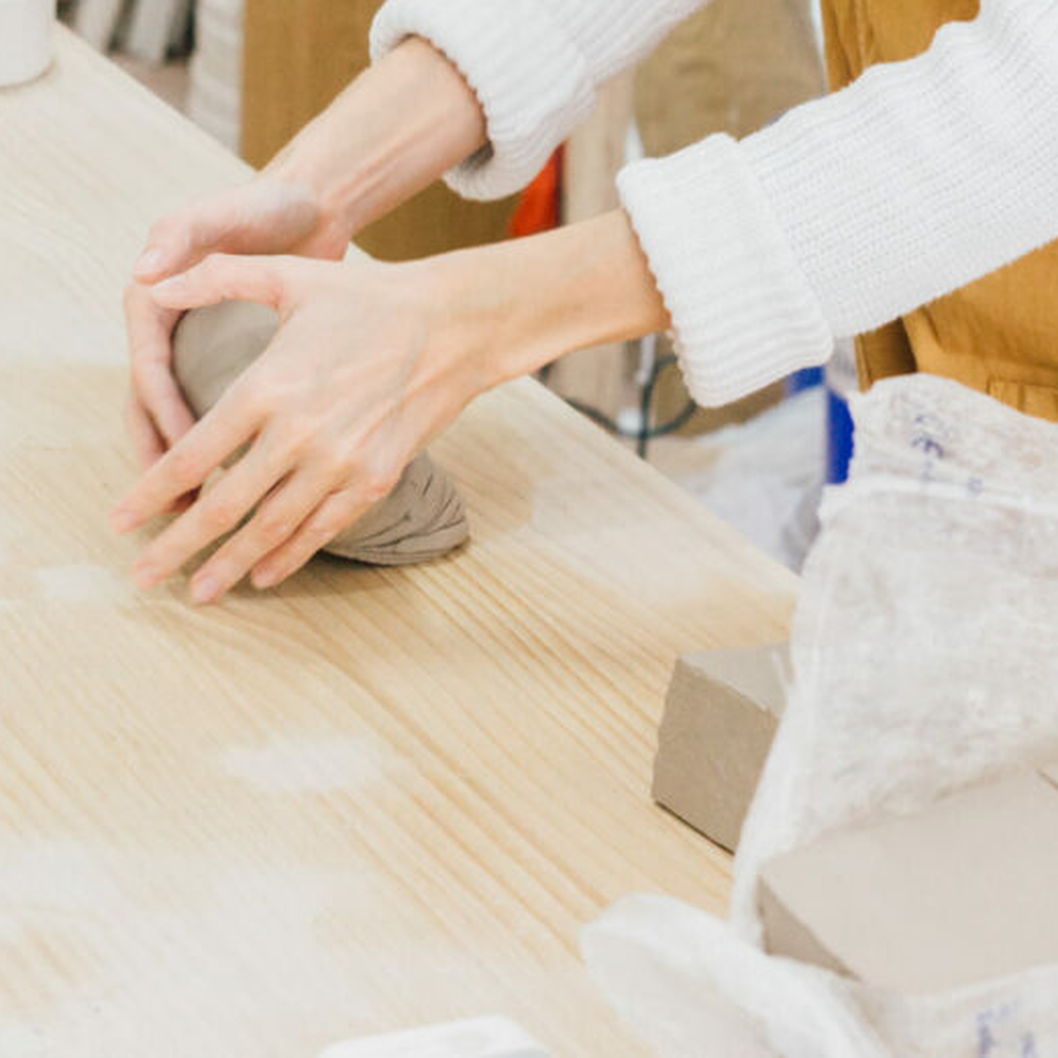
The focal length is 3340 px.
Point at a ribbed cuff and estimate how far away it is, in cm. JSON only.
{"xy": [722, 272], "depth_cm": 159.4}
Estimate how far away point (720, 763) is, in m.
1.523
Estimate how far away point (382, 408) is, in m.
1.629
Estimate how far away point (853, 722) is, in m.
1.410
